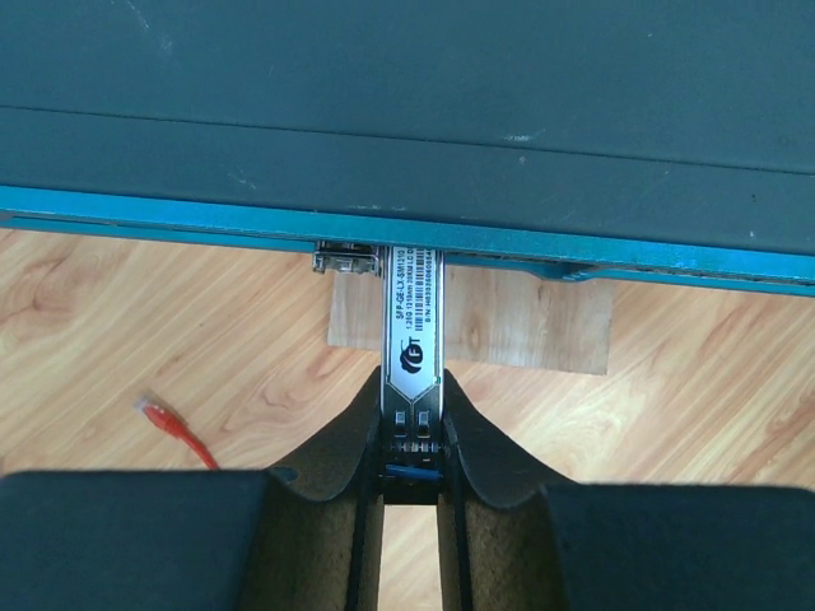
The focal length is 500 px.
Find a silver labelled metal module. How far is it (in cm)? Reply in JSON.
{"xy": [411, 400], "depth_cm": 11.0}
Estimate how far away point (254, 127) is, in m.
0.094
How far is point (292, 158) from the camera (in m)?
0.094
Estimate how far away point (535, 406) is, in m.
0.400
